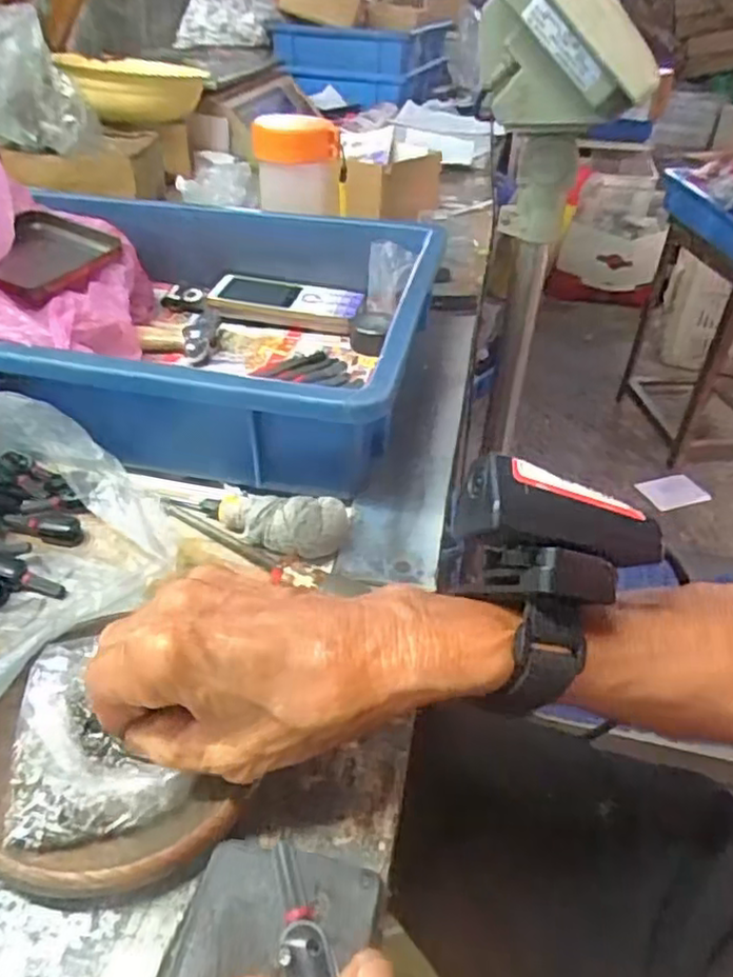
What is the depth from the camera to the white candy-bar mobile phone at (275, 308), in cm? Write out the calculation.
Edge pixels: (208, 292), (357, 314)
Physical span across the line of sight ~ 12.3 cm
Span in pixels = sqrt((357 - 208)**2 + (314 - 292)**2) = 151 px
Focal length ~ 720 px
Distance from the camera = focal length * physical span / span in pixels = 720 * 12.3 / 151 = 58.6 cm
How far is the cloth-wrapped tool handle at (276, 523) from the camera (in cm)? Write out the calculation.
Edge pixels: (218, 520), (350, 524)
Physical span across the line of sight ~ 6.8 cm
Span in pixels = sqrt((350 - 218)**2 + (524 - 520)**2) = 132 px
Distance from the camera = focal length * physical span / span in pixels = 720 * 6.8 / 132 = 37.1 cm
